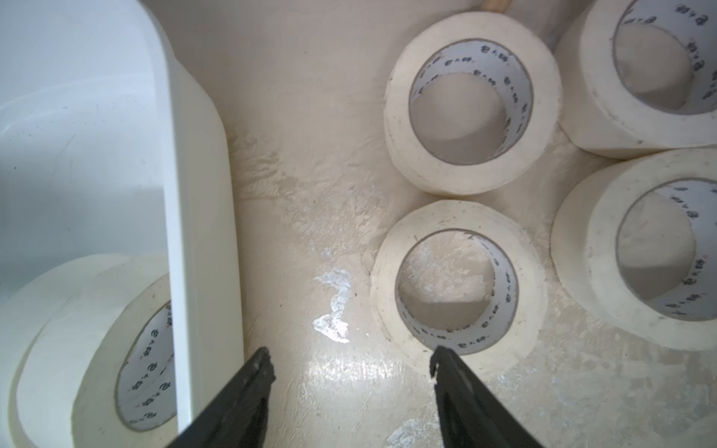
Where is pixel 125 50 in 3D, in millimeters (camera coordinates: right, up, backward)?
(-185, 129, -203)

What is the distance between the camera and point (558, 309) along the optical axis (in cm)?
19.6

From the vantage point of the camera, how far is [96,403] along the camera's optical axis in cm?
12.2

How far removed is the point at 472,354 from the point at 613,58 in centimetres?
20.0

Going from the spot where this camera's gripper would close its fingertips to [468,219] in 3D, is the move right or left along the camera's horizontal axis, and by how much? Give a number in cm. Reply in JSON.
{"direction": "right", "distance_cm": 7.7}

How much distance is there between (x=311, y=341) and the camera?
22.4 cm

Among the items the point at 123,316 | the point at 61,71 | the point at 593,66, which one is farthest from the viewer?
the point at 61,71

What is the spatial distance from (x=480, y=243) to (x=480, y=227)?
1.53 inches

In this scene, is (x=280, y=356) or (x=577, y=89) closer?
(x=577, y=89)

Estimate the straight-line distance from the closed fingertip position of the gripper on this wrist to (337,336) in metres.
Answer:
0.133

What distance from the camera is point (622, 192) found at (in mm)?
158

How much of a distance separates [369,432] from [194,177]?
23.2cm

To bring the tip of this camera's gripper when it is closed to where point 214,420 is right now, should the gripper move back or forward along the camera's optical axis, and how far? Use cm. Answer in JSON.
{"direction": "back", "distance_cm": 3.2}

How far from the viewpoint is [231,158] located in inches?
9.30

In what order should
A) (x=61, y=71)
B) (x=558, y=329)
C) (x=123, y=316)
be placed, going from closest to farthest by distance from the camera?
(x=123, y=316), (x=558, y=329), (x=61, y=71)

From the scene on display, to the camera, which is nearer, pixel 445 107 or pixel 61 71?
pixel 445 107

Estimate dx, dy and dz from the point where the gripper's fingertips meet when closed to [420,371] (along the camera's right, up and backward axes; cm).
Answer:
(4.5, -4.7, -8.0)

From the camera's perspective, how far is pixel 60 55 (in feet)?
0.719

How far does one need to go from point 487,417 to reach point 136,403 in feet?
0.595

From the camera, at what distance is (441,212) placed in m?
0.174

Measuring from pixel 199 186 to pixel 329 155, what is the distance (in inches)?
4.10

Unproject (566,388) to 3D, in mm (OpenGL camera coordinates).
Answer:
(164, -120, -194)

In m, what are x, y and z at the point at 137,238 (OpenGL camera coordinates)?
(-0.213, -0.015, -0.247)

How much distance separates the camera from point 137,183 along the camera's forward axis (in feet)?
0.811

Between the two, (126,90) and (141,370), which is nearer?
(141,370)

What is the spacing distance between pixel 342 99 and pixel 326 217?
98 millimetres

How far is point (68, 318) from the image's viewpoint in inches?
4.90
